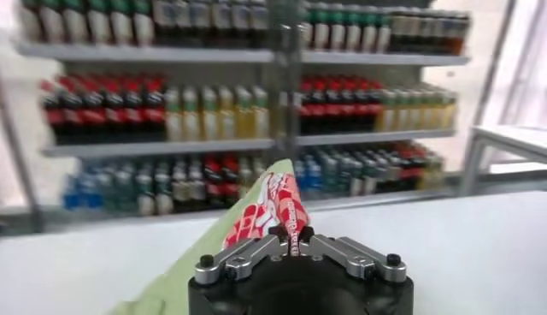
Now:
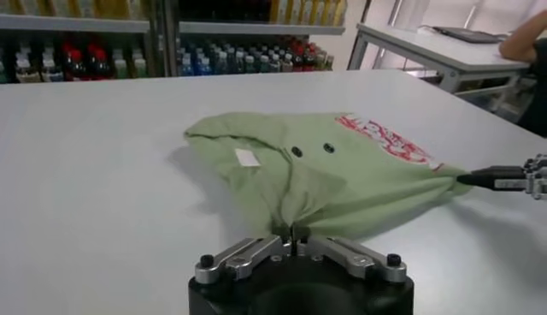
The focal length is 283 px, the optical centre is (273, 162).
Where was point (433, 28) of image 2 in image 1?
out of view
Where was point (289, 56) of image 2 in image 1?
[397, 160]
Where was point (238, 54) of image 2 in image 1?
[346, 160]
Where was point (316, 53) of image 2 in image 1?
[425, 155]
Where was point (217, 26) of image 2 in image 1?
[329, 138]
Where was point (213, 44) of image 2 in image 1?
[321, 151]
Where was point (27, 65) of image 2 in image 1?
[182, 176]
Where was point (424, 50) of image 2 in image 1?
out of view
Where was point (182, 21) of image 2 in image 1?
[299, 136]
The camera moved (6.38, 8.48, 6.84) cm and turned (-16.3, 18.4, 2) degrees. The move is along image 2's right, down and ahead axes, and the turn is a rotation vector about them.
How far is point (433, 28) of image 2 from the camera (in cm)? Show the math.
In image 1: out of view, so can't triangulate
Depth by eye ≈ 159.1 cm
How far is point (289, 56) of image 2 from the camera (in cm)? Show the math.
In image 1: (397, 160)
Lens distortion: small
Without the rotation = (397, 160) rotated by (16.3, -18.4, -2) degrees = (300, 77)
Parallax in y = 77 - 56 = 21 px
Pixels from centre = 77 - 162 = -85 px
Depth = (focal length × move down - pixels from centre × move ahead) / parallax = (283 × 8.48 - (-85) × 6.84) / 21 = (2399.84 - (-581.4)) / 21 = 2981.24 / 21 = 142.0 cm
